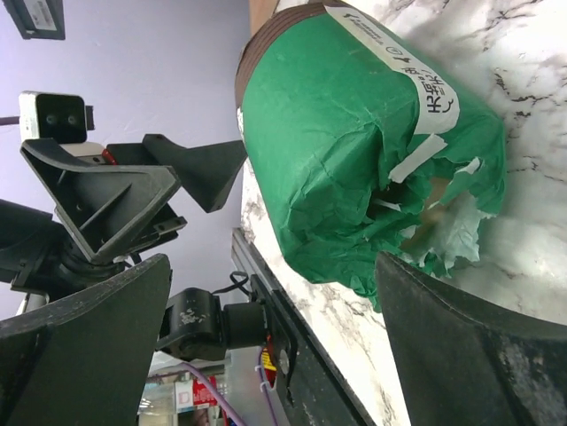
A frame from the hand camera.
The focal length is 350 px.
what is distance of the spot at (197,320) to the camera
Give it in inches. 17.3 inches.
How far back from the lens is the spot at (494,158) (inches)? 5.6 inches.
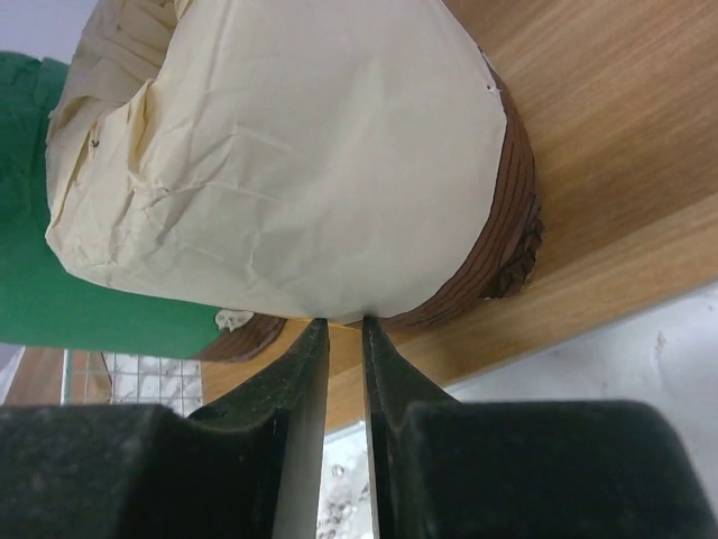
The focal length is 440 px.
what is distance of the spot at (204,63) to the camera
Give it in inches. 3.1 inches.
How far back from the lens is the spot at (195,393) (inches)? 11.2 inches.
